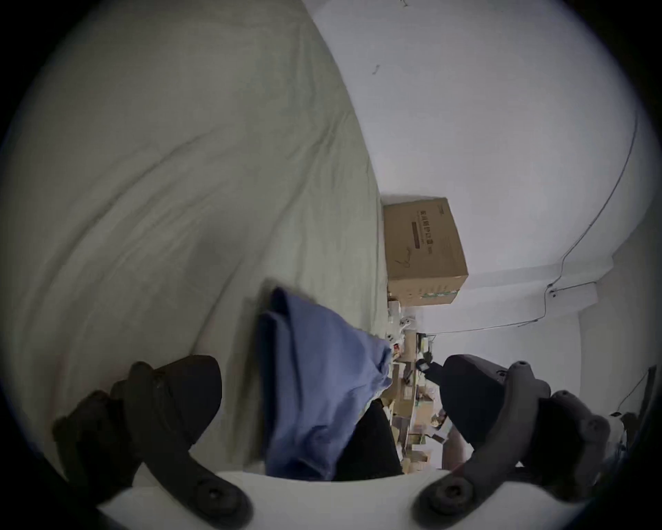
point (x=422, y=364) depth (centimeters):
46.0
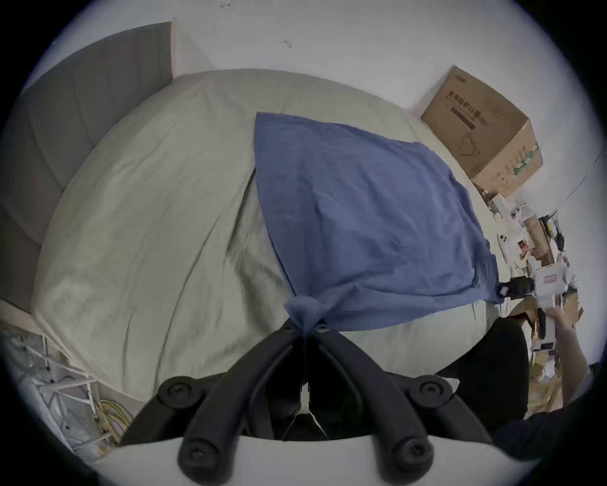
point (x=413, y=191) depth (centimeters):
33.5
